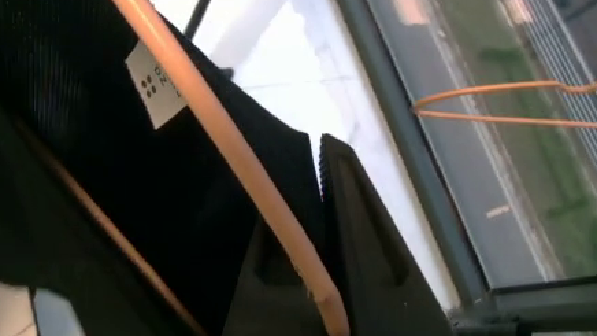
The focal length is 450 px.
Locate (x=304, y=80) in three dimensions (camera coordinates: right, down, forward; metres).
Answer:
(0.019, -0.279, 1.407)

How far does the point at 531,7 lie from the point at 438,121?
1.366 feet

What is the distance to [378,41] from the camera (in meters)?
1.519

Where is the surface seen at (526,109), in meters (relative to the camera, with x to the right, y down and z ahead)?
(0.625, -0.162, 1.237)

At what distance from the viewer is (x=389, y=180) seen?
1430 mm

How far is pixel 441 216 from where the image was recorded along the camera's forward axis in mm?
1420

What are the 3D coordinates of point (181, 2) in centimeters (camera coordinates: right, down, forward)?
(-34.9, -49.5, 129.2)

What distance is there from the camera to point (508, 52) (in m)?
1.238

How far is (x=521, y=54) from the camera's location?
47.78 inches

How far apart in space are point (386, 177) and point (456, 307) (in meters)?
0.447

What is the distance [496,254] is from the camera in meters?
1.394

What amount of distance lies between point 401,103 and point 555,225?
57.0 cm

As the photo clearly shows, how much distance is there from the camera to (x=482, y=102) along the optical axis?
132.7 cm

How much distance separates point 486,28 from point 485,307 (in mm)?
804

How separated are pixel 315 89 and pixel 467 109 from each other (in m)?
0.468

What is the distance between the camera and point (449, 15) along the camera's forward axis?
134.7 centimetres

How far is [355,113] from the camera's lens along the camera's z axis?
1451 millimetres

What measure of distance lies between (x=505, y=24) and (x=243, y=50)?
2.449ft
